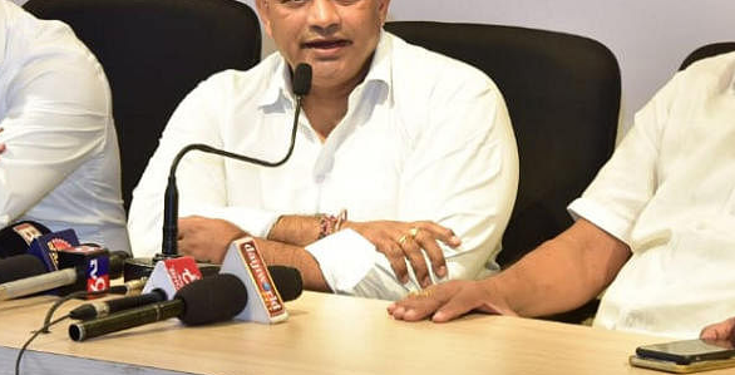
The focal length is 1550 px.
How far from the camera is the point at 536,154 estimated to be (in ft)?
9.44

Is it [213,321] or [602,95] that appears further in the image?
[602,95]

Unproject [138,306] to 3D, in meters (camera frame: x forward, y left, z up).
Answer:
(1.95, 0.29, -0.15)

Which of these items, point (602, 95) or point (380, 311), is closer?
point (380, 311)

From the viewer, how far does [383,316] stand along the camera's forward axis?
210 centimetres

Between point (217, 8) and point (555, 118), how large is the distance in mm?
763

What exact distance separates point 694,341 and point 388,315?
42cm

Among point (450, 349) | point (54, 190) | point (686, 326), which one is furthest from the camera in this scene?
point (54, 190)

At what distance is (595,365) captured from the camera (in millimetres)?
1834

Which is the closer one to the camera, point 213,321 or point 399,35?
point 213,321

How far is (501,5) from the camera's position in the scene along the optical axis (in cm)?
341

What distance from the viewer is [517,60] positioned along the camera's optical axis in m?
2.91

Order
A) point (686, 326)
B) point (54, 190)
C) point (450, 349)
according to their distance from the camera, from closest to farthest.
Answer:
point (450, 349) < point (686, 326) < point (54, 190)

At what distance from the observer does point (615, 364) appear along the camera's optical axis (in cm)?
184

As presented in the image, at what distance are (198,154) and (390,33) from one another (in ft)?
1.49

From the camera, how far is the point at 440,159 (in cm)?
275

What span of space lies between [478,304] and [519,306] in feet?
1.17

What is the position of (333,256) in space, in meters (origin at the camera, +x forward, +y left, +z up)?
(2.57, 0.06, -0.11)

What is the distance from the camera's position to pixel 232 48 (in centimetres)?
314

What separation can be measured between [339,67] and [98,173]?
596mm

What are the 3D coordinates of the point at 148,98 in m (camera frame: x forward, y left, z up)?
(3.22, 0.46, 0.19)

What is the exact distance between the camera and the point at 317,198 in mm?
2902

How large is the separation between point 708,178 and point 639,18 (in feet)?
2.19
